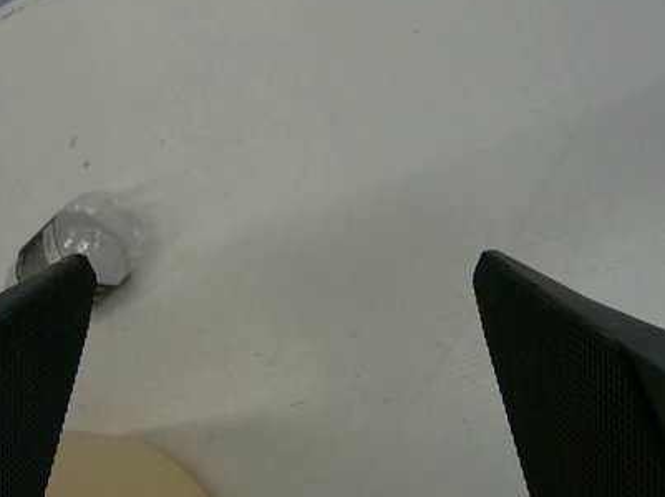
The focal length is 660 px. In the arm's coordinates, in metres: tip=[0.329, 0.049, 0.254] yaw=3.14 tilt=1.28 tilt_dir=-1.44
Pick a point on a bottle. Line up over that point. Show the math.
Bottle: pixel (95, 227)
Going straight down, the gripper lands at: (472, 357)
Offset right in the image ~ -0.217 m
Offset up in the image ~ 0.085 m
Image right, in the arm's axes = (cos(yaw), sin(yaw)) = (cos(3.14), sin(3.14)) = (-1.000, 0.002)
Image up, in the arm's axes = (-sin(yaw), cos(yaw)) = (-0.002, -1.000)
Move = offset right * image right + offset up * image up = -0.217 * (-1.000, 0.002) + 0.085 * (-0.002, -1.000) = (0.217, -0.085) m
Goal = tip + move = (0.329, 0.049) + (0.217, -0.085) = (0.546, -0.036) m
Distance to move = sqrt(0.217**2 + (-0.085)**2) = 0.233 m
Lined up to begin with (within 0.02 m)? 0.233 >= 0.02, so no
